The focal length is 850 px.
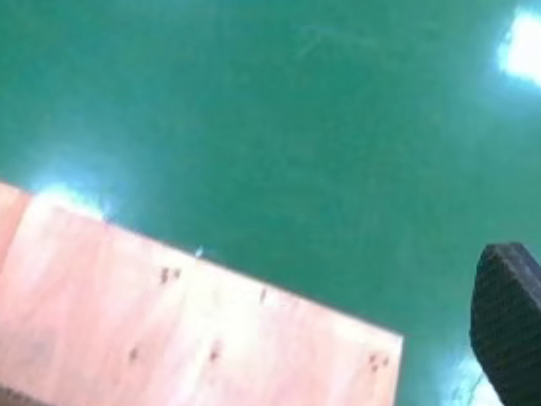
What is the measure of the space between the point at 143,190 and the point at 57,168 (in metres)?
0.058

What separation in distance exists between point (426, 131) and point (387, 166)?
4.6 centimetres

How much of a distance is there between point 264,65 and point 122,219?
0.161 metres

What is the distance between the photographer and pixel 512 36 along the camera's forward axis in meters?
0.707

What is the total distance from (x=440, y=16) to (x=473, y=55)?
0.040 m

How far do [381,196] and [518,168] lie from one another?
0.390 ft

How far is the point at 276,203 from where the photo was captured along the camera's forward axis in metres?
0.589

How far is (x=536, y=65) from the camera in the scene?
706 mm

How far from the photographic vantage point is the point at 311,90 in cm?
62.6

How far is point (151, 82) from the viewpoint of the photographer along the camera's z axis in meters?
0.583

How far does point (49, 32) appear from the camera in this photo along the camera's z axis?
56.7cm

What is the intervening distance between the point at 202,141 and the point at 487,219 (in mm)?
219

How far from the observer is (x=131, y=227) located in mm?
544

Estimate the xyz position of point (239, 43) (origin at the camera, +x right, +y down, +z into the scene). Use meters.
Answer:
(-0.024, -0.114, 0.617)

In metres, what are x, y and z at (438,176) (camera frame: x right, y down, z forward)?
(0.119, -0.019, 0.642)

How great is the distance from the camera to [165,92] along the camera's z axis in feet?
1.917

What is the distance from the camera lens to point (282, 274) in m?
0.575

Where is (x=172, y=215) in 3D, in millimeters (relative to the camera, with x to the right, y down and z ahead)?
(-65, 9, 559)
